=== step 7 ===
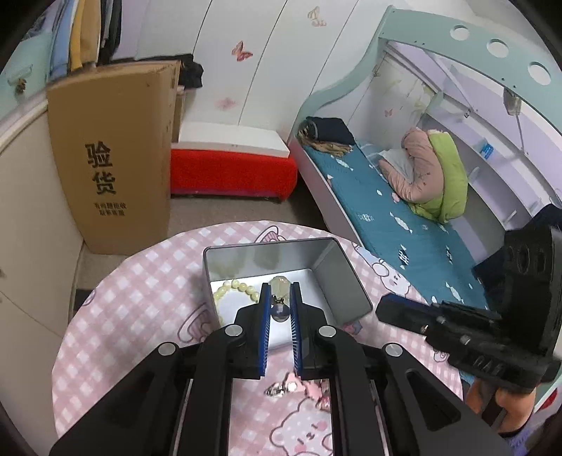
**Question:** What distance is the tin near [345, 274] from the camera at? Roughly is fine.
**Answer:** About 23 cm.

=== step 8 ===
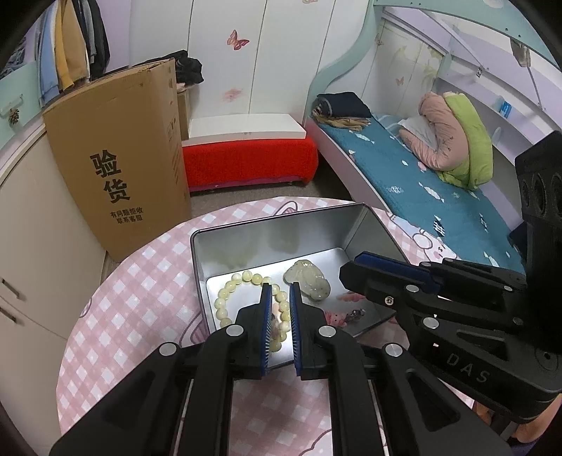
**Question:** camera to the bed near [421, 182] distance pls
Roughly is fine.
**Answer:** About 95 cm.

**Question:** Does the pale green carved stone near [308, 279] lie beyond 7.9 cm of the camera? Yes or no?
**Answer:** Yes.

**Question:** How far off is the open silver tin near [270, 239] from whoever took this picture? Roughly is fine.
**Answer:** About 17 cm.

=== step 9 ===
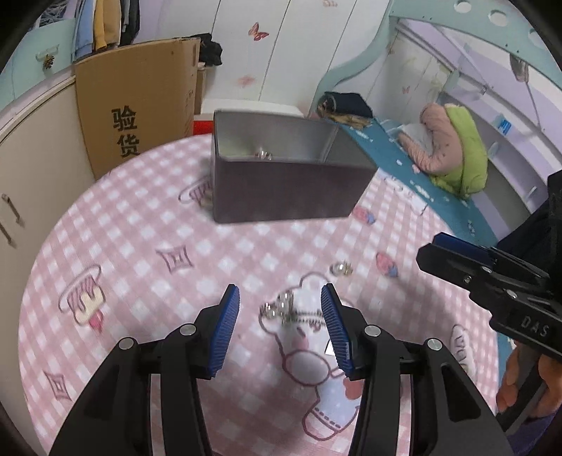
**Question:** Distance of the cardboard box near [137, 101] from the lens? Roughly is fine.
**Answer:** About 52 cm.

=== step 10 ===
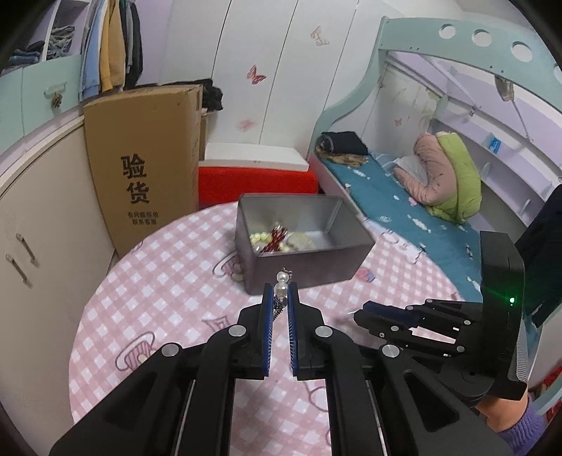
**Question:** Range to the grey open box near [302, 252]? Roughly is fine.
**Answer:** About 20 cm.

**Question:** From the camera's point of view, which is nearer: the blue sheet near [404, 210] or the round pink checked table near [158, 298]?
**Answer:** The round pink checked table.

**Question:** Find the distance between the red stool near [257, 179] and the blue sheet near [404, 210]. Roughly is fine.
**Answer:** About 90 cm.

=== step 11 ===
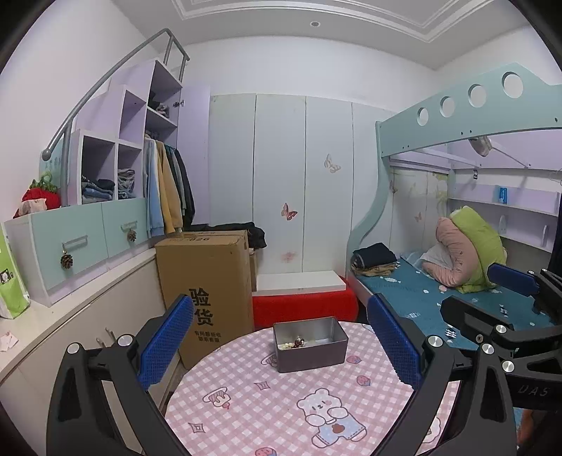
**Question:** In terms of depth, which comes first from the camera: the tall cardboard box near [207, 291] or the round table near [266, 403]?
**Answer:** The round table.

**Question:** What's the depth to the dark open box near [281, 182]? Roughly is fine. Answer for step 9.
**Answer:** About 16 cm.

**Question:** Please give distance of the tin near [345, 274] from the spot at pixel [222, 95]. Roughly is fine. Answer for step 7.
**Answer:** About 134 cm.

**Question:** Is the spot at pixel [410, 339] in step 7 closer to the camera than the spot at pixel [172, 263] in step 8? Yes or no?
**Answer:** No.

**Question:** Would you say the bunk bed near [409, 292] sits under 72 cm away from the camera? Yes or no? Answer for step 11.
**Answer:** No.

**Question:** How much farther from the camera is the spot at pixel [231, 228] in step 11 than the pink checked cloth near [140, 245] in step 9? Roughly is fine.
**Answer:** 131 cm.

